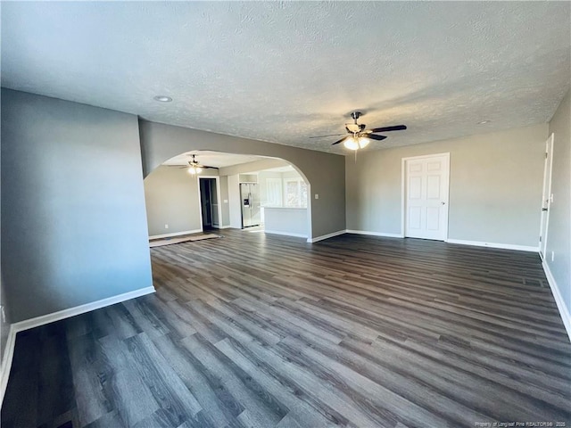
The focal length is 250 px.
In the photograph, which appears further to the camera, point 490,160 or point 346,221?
point 346,221

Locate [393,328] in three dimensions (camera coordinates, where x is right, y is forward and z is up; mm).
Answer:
(1067, 2445, -1128)

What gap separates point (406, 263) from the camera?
4.49 m

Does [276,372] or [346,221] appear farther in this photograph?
[346,221]

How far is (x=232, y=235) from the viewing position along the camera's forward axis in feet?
26.6

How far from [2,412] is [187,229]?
24.1ft

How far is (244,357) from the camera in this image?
2.10 meters

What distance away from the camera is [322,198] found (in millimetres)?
6820

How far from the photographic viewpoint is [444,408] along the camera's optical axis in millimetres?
1536

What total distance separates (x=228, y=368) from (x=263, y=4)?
8.27 ft

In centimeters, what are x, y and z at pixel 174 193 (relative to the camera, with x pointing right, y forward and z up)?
(-373, 834, 70)

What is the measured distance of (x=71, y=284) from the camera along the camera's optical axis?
2930mm

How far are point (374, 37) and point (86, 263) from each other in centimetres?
379

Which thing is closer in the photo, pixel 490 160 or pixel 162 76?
pixel 162 76

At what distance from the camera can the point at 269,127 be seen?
165 inches

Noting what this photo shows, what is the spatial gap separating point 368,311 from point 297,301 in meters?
0.85

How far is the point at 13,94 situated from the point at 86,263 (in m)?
1.92

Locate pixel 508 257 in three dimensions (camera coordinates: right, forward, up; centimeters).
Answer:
(410, 456, -79)

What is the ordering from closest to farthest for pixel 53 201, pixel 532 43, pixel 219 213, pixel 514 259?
pixel 532 43, pixel 53 201, pixel 514 259, pixel 219 213

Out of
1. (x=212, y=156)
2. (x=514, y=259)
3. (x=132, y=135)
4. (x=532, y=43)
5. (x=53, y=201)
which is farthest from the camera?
(x=212, y=156)

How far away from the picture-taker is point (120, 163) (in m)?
3.21

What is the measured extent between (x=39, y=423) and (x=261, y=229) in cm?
771

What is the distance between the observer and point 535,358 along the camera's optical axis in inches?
76.9
